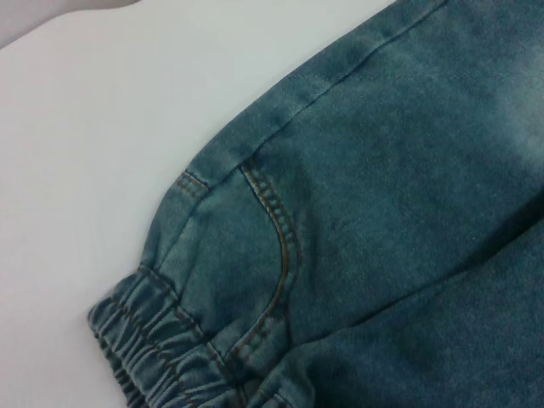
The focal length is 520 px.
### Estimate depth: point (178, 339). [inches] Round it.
11in.

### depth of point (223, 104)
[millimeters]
316mm.

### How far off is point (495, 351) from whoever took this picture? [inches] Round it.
10in.

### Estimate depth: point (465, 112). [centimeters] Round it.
29cm.

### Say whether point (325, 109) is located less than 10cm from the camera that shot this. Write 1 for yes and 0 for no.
0

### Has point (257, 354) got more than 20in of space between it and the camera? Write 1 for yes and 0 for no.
0

